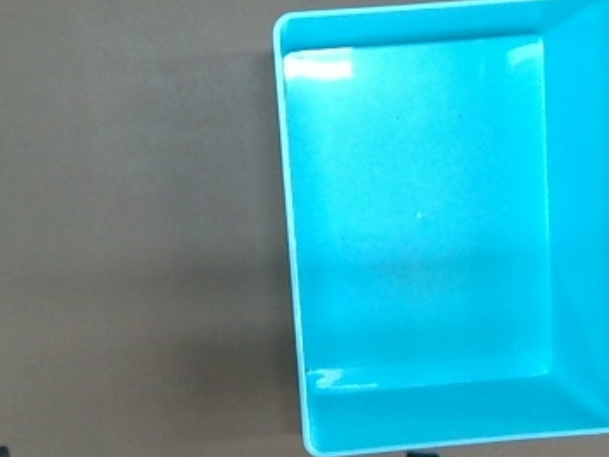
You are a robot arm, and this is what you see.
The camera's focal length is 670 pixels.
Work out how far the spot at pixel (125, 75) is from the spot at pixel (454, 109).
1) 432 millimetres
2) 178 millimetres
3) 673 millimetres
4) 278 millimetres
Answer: 4
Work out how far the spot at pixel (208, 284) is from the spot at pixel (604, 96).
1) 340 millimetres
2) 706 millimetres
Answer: 1
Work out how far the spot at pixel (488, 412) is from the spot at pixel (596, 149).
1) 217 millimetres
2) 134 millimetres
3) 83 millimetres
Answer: 1
